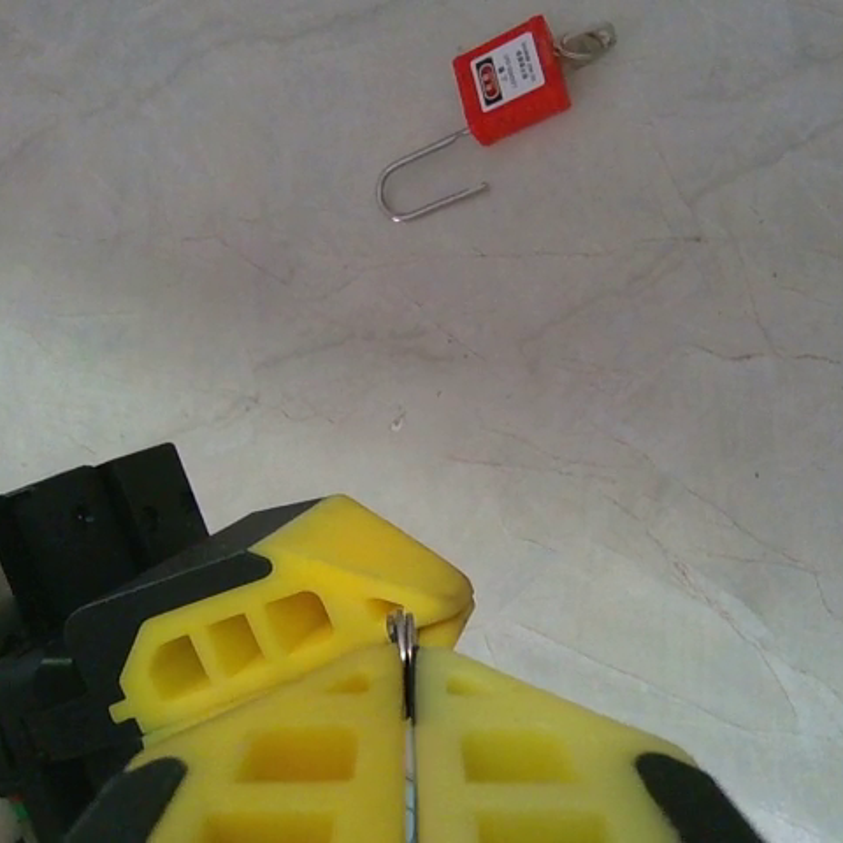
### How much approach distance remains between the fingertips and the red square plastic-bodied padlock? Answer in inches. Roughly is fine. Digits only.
11

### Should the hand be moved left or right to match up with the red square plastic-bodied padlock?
right

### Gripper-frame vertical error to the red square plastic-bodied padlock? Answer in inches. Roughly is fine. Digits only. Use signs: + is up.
3

